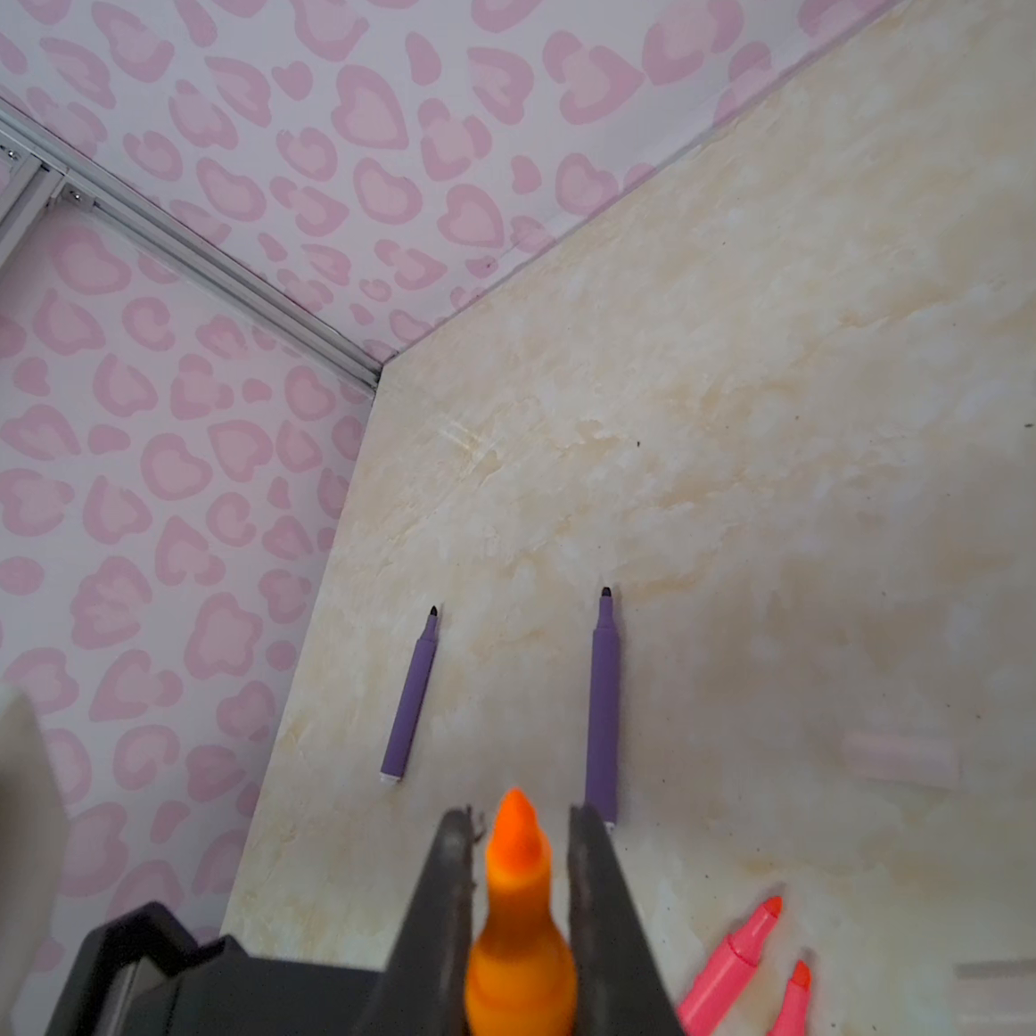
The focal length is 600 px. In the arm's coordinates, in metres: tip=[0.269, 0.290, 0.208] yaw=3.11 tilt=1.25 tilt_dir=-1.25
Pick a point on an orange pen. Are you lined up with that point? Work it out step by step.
Orange pen: pixel (519, 937)
Going straight down, the gripper lands at: (507, 845)
Error right in the image ≈ 0.019 m
Error up in the image ≈ -0.012 m
Image right, in the arm's axes = (cos(yaw), sin(yaw)) = (cos(3.11), sin(3.11)) = (-1.000, 0.032)
Image up, in the arm's axes = (-sin(yaw), cos(yaw)) = (-0.032, -1.000)
Move = error right · image right + error up · image up = 0.019 · (-1.000, 0.032) + (-0.012) · (-0.032, -1.000) = (-0.019, 0.013) m
Goal = tip + move = (0.269, 0.290) + (-0.019, 0.013) = (0.250, 0.303) m
Distance to move = √((-0.019)² + 0.013²) = 0.023 m
Lined up (within 0.02 m)? 0.023 ≥ 0.02, so no
